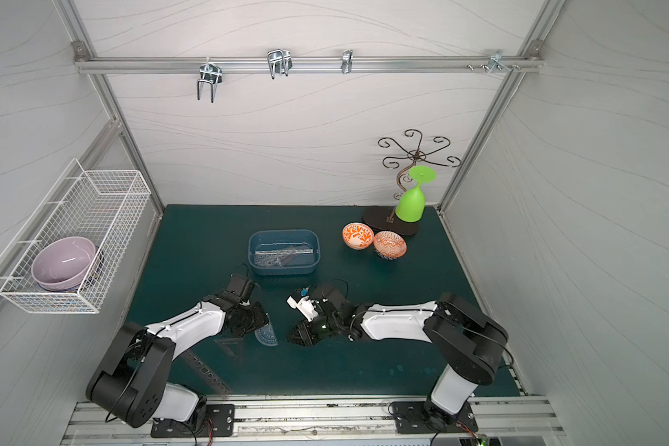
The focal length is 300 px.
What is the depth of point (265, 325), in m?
0.820
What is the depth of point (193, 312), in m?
0.583
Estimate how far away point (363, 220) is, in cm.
117.8
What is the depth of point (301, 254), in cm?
108.9
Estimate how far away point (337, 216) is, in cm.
121.9
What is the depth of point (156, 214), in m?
1.249
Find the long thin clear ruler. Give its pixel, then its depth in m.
(279, 252), 1.077 m
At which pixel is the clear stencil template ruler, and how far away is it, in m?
(277, 258), 1.064 m
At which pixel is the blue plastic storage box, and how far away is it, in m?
(271, 252), 1.080 m
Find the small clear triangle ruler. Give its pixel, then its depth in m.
(236, 350), 0.868 m
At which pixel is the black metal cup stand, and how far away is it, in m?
(384, 219), 1.173 m
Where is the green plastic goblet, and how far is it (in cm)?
(411, 205), 92.8 cm
